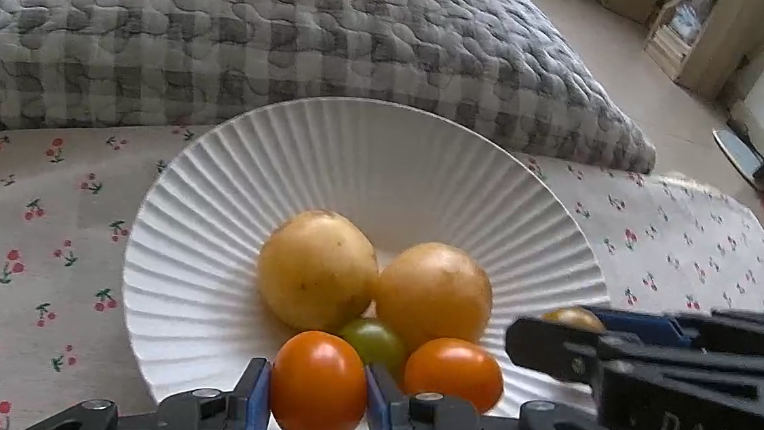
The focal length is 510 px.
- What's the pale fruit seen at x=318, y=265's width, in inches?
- 1.9 inches
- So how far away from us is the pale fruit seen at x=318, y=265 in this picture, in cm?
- Around 19.4 centimeters.
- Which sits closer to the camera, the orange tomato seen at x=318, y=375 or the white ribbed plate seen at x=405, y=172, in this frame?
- The orange tomato is closer to the camera.
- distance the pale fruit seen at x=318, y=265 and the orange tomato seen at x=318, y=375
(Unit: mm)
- They're about 63 millimeters apart.
